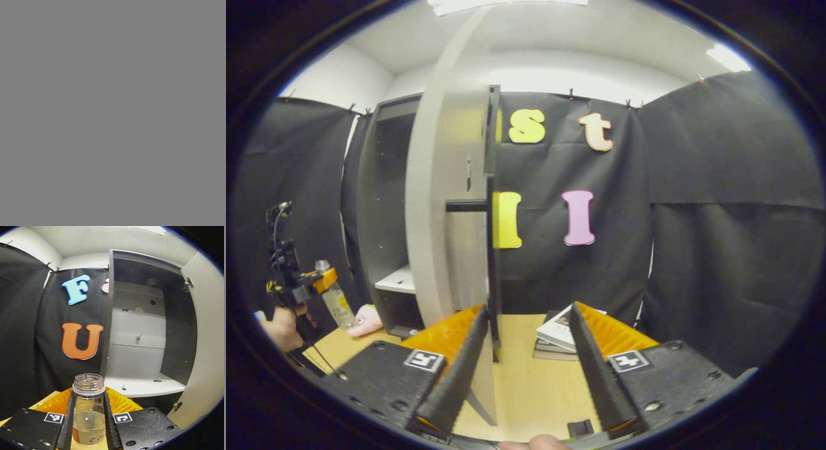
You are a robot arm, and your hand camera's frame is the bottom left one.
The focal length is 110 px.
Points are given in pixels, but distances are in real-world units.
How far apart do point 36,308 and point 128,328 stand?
705mm

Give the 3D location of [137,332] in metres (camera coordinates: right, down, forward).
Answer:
(0.135, -0.032, 0.531)

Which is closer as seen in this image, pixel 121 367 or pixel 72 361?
pixel 121 367

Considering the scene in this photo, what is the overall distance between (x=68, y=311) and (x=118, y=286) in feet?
1.424

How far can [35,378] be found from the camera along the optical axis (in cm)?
62.7

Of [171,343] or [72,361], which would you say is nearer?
[171,343]

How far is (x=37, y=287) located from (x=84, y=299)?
0.433 meters

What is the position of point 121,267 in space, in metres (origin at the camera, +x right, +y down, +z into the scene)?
(0.064, -0.359, 0.372)

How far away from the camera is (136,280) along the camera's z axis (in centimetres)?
49.8

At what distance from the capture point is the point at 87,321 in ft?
2.356

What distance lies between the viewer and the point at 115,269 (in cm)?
39.4

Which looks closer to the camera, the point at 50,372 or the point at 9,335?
the point at 9,335

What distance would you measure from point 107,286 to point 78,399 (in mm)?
870

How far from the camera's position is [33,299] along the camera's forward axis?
1.927 ft

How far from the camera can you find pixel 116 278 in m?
0.501

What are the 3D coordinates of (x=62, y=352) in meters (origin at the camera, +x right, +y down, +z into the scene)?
(-0.353, 0.120, 0.681)

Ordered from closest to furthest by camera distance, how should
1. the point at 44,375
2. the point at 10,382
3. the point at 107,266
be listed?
1. the point at 10,382
2. the point at 44,375
3. the point at 107,266

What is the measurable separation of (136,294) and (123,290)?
2.92 inches

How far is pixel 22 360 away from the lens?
526 mm

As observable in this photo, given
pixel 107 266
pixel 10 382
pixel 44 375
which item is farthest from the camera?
pixel 107 266

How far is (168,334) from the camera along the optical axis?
1.677 feet

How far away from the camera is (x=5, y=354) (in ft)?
1.313

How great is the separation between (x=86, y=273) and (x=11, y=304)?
0.710 metres
